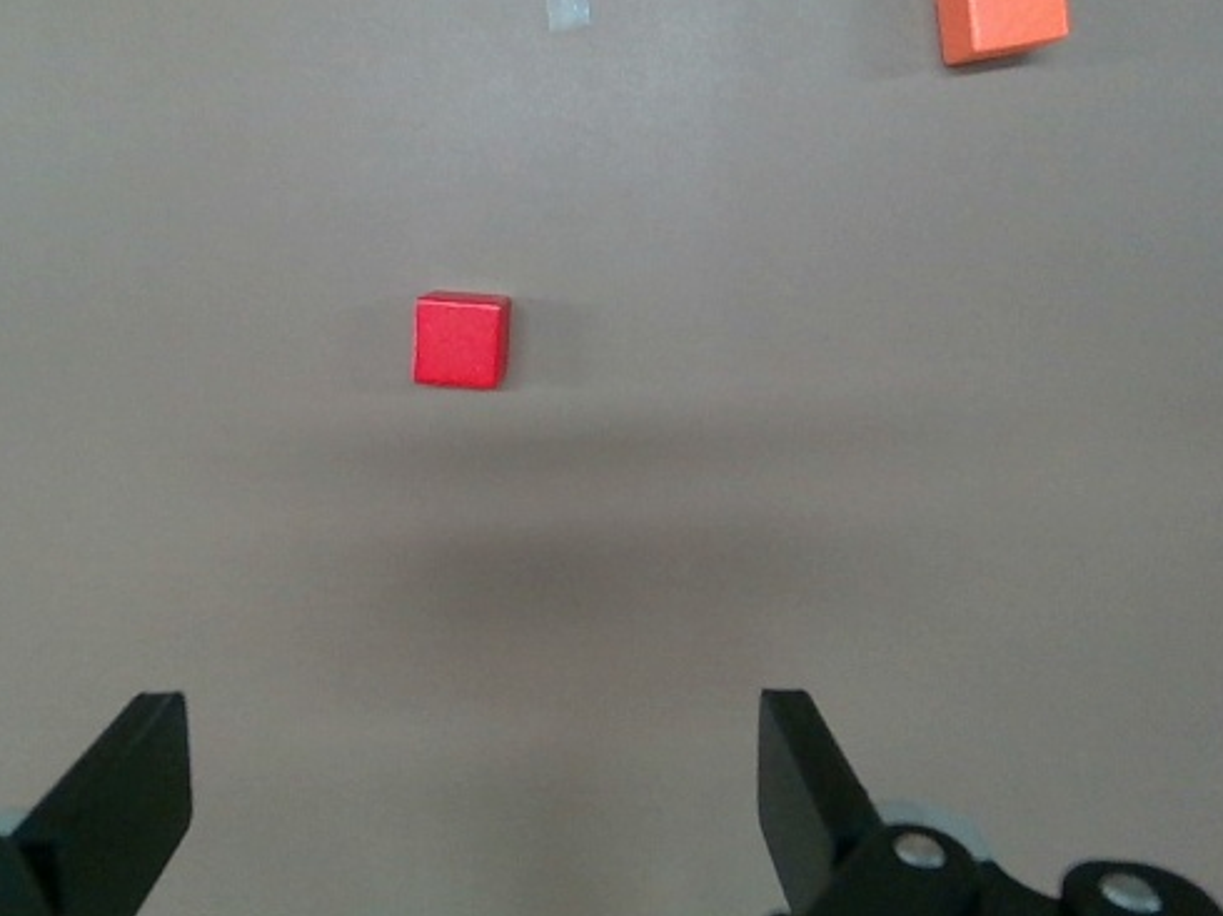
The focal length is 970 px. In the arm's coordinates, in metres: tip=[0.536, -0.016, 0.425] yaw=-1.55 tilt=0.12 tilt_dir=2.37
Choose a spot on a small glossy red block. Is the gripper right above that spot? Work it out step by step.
Small glossy red block: pixel (460, 330)
Where the gripper would land: (579, 329)
Error right in the image ≈ -0.064 m
Error up in the image ≈ 0.007 m
Image right, in the arm's axes = (cos(yaw), sin(yaw)) = (cos(-1.55), sin(-1.55)) = (0.021, -1.000)
Image up, in the arm's axes = (-sin(yaw), cos(yaw)) = (1.000, 0.021)
Move = error right × image right + error up × image up = -0.064 × (0.021, -1.000) + 0.007 × (1.000, 0.021) = (0.006, 0.064) m
New position = tip + move = (0.536, -0.016) + (0.006, 0.064) = (0.542, 0.048) m
Length of the move = √(0.006² + 0.064²) = 0.064 m
Lined up (within 0.02 m)? 0.064 ≥ 0.02, so no
